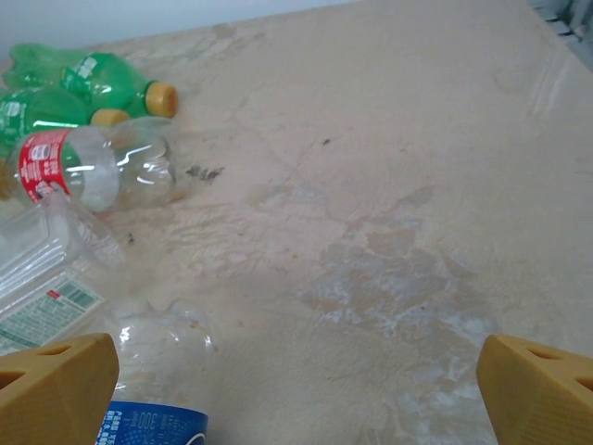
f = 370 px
Input: Which has the larger distance to the camera, the spot at 36,103 or the spot at 560,344?
Output: spot at 36,103
